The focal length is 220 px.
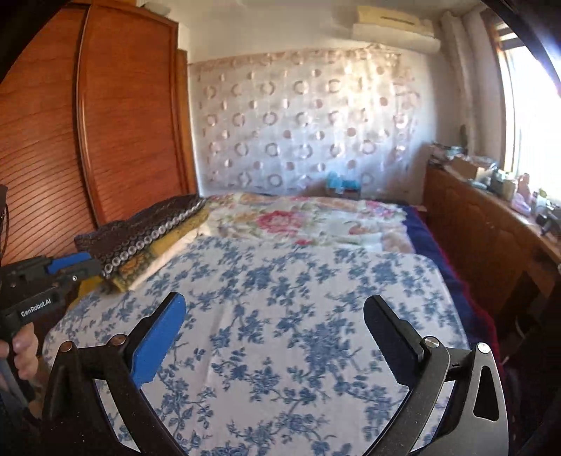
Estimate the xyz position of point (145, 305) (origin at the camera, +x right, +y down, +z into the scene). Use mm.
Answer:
(-227, 127, 301)

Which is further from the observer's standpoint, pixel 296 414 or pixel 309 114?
pixel 309 114

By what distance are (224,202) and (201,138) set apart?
117.6cm

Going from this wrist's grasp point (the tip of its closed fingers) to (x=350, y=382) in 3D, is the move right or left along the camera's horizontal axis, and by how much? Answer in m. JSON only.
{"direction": "right", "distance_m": 0.081}

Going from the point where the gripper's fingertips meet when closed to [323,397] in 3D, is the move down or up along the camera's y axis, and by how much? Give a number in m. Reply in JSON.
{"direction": "down", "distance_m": 0.143}

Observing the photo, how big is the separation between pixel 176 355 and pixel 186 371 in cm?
3.0

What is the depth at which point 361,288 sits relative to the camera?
328 mm

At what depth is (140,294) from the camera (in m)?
0.324

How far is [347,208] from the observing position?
51.14 inches

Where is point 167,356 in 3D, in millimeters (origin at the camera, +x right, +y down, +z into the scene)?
(-145, 165, 220)

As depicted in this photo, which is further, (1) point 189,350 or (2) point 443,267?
(2) point 443,267

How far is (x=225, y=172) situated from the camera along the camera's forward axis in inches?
88.85

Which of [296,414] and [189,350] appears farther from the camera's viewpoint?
[189,350]

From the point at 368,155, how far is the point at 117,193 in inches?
78.99

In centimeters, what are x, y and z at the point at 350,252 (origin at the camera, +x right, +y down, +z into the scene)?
(14.9, 4.4, 41.8)

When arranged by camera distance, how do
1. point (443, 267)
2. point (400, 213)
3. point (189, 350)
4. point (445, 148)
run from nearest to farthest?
point (189, 350), point (443, 267), point (400, 213), point (445, 148)

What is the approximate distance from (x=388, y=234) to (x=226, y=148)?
1812 mm

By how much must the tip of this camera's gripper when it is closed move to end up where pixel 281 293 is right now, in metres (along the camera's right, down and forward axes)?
(0.005, 0.063, 0.202)

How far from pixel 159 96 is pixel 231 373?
1382mm

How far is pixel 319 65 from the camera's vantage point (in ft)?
5.013

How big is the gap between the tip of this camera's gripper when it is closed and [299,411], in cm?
15.6

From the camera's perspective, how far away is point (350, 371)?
0.202 metres

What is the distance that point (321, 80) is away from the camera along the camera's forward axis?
1.601 meters

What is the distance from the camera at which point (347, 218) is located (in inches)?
46.51

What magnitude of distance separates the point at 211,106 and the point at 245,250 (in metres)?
2.100

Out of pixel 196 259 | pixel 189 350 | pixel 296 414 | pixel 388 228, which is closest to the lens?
pixel 296 414

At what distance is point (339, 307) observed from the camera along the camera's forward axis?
0.297 metres
